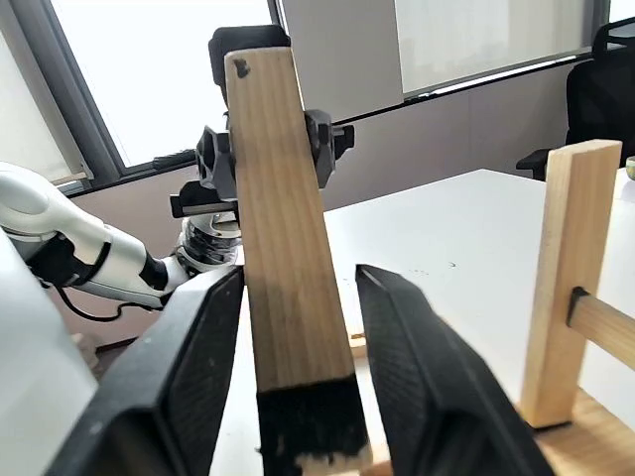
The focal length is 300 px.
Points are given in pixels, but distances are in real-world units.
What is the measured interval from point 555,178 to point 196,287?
218 mm

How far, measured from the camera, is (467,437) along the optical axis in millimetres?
49

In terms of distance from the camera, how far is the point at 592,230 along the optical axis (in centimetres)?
18.8

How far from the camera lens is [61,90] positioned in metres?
1.137

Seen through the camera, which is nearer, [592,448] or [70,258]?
[592,448]

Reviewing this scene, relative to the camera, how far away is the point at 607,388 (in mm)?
267

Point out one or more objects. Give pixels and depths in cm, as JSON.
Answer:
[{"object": "leg", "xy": [288, 249], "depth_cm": 11.0}]

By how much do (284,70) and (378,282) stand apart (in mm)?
120

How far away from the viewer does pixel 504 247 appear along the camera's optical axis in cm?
50.7

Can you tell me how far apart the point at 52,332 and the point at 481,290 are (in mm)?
474

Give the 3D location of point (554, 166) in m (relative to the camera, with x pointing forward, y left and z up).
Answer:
(0.187, -0.150, 0.056)

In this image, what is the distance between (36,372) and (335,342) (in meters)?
0.199

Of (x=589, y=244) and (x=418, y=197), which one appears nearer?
(x=589, y=244)

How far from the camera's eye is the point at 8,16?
100.5 centimetres

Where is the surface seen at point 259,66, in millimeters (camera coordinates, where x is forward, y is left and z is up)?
(146, 25, 91)

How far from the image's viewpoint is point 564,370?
0.214 meters

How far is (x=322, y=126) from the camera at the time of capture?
0.129 meters

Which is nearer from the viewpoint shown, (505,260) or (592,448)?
(592,448)
